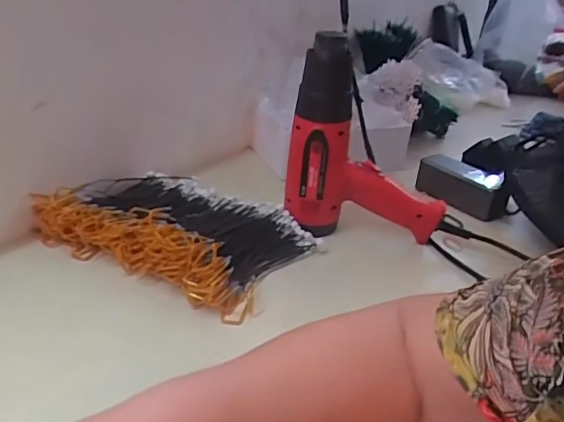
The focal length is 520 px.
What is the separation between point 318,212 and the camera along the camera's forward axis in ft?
2.13

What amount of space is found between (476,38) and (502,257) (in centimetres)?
93.1

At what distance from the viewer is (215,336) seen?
49.3 centimetres

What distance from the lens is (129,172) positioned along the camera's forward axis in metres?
0.92

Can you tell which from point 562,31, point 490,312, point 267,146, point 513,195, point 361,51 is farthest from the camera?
point 562,31

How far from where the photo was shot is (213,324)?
1.641ft

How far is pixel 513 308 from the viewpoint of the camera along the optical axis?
0.25 metres

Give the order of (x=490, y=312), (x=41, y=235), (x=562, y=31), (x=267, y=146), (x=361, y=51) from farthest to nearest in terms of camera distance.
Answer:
(x=562, y=31)
(x=361, y=51)
(x=267, y=146)
(x=41, y=235)
(x=490, y=312)

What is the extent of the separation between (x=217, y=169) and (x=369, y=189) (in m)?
0.40

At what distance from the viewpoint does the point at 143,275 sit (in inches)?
21.62

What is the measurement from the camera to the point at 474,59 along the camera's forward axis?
4.265 feet

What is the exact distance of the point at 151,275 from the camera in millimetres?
548

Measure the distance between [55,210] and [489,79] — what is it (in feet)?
3.40

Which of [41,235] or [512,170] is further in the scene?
[512,170]

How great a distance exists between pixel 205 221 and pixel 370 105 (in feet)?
1.34

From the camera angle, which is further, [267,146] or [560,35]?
[560,35]

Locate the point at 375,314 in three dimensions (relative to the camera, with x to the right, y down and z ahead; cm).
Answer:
(6.1, 6.8, 34.1)

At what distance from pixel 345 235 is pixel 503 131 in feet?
2.05

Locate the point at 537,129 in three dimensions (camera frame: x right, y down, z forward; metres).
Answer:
(0.549, -0.175, 1.119)

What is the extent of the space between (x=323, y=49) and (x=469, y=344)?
0.39 metres

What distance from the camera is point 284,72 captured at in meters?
0.89

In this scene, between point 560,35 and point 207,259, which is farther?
point 560,35

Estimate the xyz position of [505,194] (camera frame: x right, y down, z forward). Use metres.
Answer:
(0.305, -0.022, 0.711)
